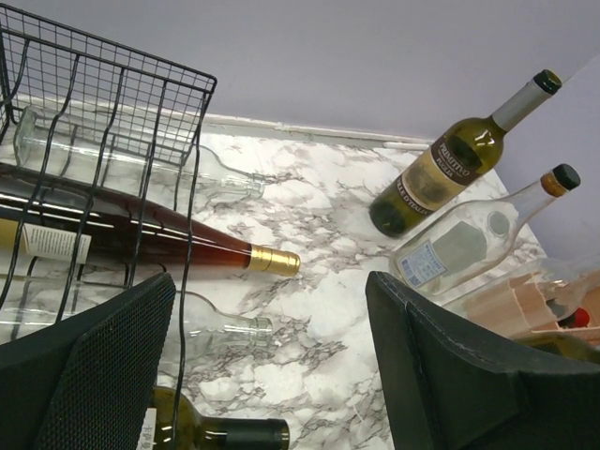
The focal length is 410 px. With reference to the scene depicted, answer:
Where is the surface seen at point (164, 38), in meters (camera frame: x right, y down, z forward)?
(-0.157, -0.215, 0.464)

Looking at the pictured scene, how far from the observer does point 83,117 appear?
1.597ft

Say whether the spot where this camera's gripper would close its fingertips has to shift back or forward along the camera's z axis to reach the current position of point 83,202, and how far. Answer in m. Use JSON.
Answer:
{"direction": "forward", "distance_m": 0.205}

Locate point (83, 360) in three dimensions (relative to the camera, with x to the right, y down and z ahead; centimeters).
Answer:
(-4.3, 2.7, 7.8)

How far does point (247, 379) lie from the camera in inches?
16.39

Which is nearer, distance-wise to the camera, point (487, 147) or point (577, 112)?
point (487, 147)

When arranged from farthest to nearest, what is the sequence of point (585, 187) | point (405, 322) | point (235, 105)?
point (585, 187), point (235, 105), point (405, 322)

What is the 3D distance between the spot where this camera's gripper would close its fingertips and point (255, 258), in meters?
0.294

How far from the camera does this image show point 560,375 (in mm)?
51

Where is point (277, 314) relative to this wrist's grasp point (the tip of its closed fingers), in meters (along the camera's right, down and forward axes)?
(-0.015, 0.084, 0.324)

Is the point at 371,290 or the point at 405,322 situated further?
the point at 371,290

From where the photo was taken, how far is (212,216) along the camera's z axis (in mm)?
502

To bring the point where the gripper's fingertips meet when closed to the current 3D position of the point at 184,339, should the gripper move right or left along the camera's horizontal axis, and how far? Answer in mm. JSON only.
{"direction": "left", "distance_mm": 90}

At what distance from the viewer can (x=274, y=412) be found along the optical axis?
41.1cm

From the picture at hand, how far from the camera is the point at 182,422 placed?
0.307m

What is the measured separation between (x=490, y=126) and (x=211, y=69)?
1.159ft

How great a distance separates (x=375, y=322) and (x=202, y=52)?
0.457m

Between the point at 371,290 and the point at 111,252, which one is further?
the point at 111,252

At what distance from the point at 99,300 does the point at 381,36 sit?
485 mm

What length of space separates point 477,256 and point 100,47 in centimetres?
49.4

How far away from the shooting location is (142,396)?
112 millimetres

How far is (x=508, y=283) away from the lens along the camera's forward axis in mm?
568

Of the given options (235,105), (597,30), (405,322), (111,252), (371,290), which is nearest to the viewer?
(405,322)

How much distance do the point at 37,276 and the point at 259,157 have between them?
32.7 cm

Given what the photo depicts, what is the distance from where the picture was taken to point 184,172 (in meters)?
0.512

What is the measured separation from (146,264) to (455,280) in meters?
0.381

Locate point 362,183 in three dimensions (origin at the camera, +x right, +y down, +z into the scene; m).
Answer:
(0.102, -0.068, 0.672)
